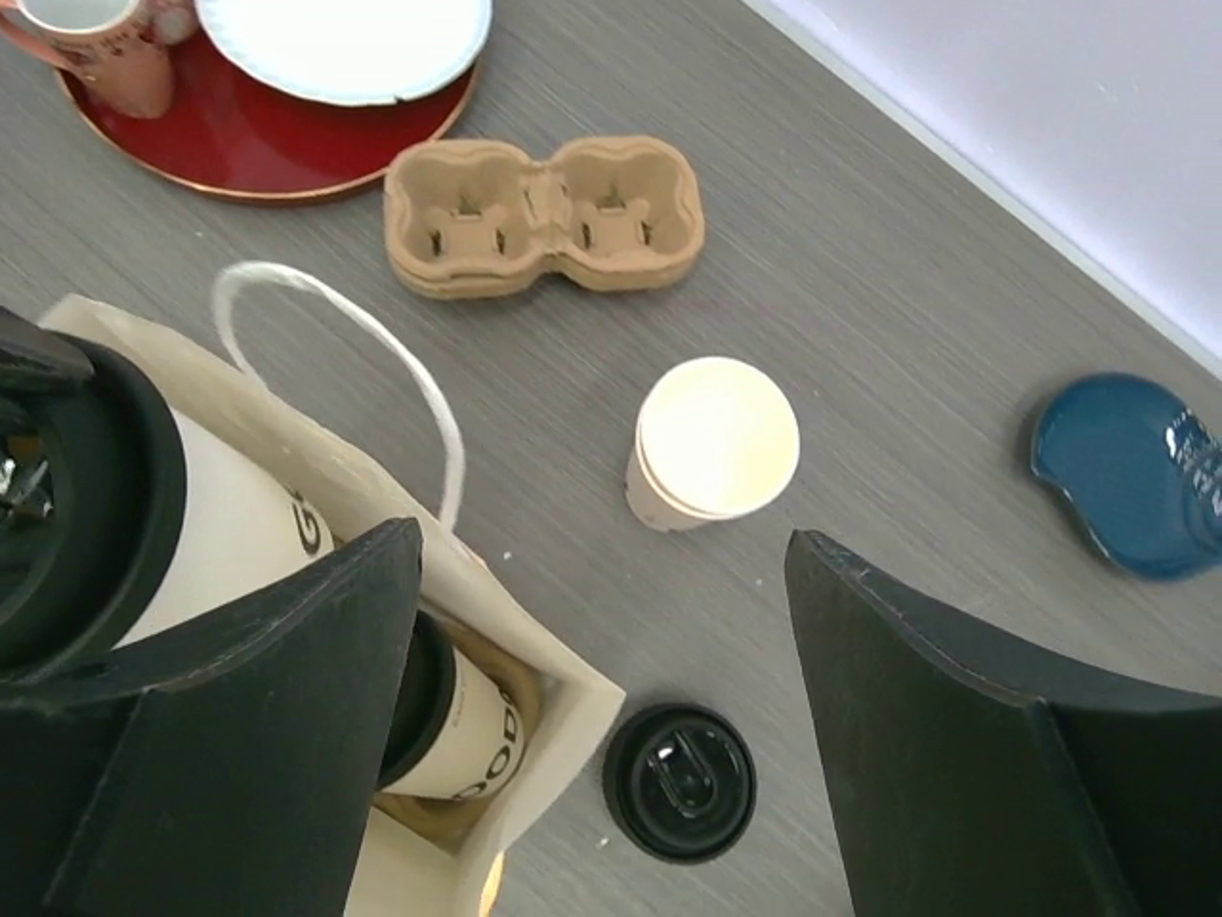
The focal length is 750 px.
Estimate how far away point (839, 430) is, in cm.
56.1
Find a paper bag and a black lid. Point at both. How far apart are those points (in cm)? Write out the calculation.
Paper bag: pixel (405, 877), depth ≈ 33.6 cm
Black lid: pixel (676, 768), depth ≈ 43.1 cm
Difference in the image plane ≈ 13.1 cm
Depth difference = 43.1 − 33.6 = 9.5 cm
Distance = √(difference in the image plane² + depth difference²) = √(13.1² + 9.5²) = 16.2 cm
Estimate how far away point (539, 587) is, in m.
0.491
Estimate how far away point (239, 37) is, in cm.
52.5
